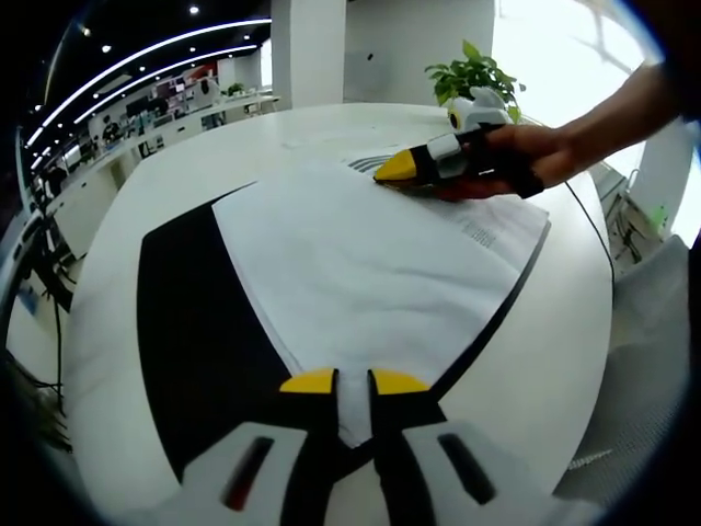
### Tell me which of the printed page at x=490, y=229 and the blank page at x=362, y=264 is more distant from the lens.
The printed page

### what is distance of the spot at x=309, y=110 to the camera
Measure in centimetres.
~78.6 cm

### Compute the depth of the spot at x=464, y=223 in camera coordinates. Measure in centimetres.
~21.7 cm

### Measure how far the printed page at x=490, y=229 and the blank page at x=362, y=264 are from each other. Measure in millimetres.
~147 mm

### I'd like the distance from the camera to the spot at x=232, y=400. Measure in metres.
~0.105 m

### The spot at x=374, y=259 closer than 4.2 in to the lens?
No

